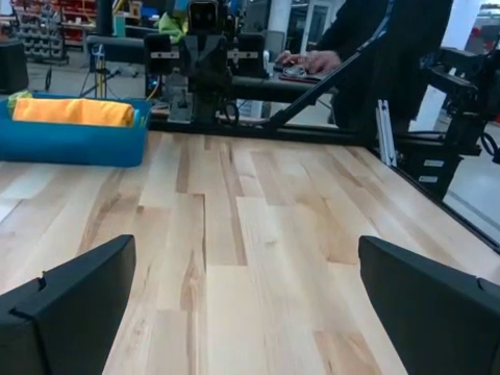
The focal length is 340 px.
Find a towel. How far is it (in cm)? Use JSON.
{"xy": [67, 110], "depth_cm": 56.8}
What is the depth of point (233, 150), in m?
0.616
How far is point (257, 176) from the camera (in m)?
0.536
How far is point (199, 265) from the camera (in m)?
0.347
